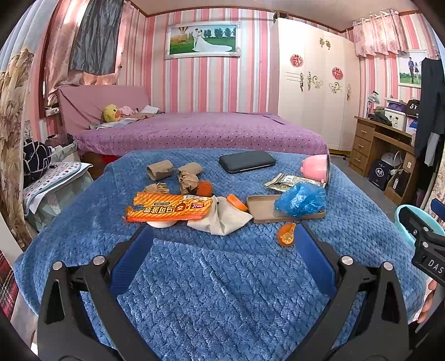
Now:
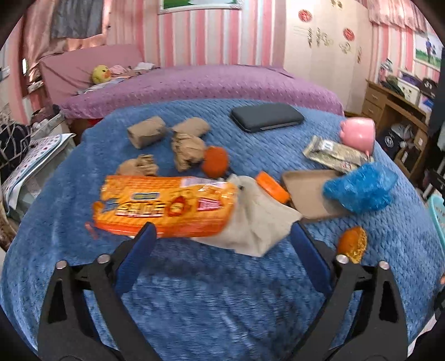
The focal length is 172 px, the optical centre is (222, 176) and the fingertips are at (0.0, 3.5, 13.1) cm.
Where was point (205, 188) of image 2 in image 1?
[196, 199]
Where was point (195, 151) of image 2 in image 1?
[192, 182]
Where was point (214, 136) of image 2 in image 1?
[206, 175]
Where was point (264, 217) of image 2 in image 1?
[228, 216]
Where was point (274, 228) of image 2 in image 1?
[234, 222]
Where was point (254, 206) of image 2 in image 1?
[223, 211]
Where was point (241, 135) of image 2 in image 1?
[225, 175]
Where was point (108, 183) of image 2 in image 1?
[138, 196]
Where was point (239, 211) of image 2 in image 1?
[213, 211]
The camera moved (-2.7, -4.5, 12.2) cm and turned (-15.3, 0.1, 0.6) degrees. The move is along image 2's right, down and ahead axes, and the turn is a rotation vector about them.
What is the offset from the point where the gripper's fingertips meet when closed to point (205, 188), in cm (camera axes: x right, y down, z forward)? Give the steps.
Same point in image 1: (196, 199)
Lens distortion: small
Corrected for the turn = (196, 199) rotated by (15.3, -0.1, -0.6) degrees = (196, 153)
Parallax in y = 153 - 188 = -35 px
Pixels from centre = 153 - 176 = -23 px
Depth = (focal length × move down - pixels from centre × move ahead) / parallax = (172 × (-4.5) - (-23) × 12.2) / (-35) = (-774 - (-280.6)) / (-35) = -493.4 / (-35) = 14.1 cm
Right of the camera = (x - centre x) × depth / focal length = (205 - 222) × 14.1 / 172 = -1.4 cm
Down from the camera = (y - centre y) × depth / focal length = (188 - 176) × 14.1 / 172 = 1.0 cm
From the fingertips = (right, down, depth) - fingertips = (-1.4, 1.0, 14.1) - (0.0, 3.5, 13.1) = (-1.4, -2.5, 1.0) cm
If I closed now, would that point be between the fingertips? no
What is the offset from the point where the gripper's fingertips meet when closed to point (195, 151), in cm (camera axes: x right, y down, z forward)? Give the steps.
Same point in image 1: (192, 182)
Lens distortion: small
Corrected for the turn = (192, 182) rotated by (15.3, -0.1, -0.6) degrees = (191, 136)
Parallax in y = 136 - 151 = -15 px
Pixels from centre = 136 - 176 = -40 px
Depth = (focal length × move down - pixels from centre × move ahead) / parallax = (172 × (-4.5) - (-40) × 12.2) / (-15) = (-774 - (-488)) / (-15) = -286 / (-15) = 19.1 cm
Right of the camera = (x - centre x) × depth / focal length = (195 - 222) × 19.1 / 172 = -3.0 cm
Down from the camera = (y - centre y) × depth / focal length = (151 - 176) × 19.1 / 172 = -2.8 cm
From the fingertips = (right, down, depth) - fingertips = (-3.0, -2.8, 19.1) - (0.0, 3.5, 13.1) = (-3.0, -6.3, 6.0) cm
If I closed now, would that point be between the fingertips? no
